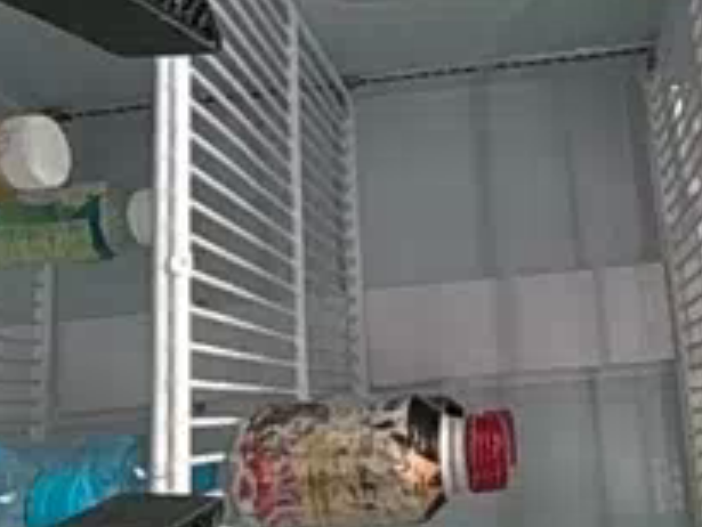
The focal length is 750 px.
Find the depth of the spot at pixel column 549, row 97. In mm, please. Leave out the unit.
674
What is the Euclidean distance between the spot at pixel column 642, row 429 and the spot at pixel column 672, row 463 (mm)? Leave out the unit.
38
For this image, determine the depth of the spot at pixel column 642, row 429. In mm, please. Leave out the unit.
605
Which is nearer to us in this shot, the spot at pixel column 357, row 525 or the spot at pixel column 672, row 463?
spot at pixel column 357, row 525
how far is it the spot at pixel column 357, row 525 to the spot at pixel column 398, row 217
In mm, please. Leave out the unit.
370
How far off is the spot at pixel column 398, row 217 from whoever took this picture (mm)? Leave out the unit.
691
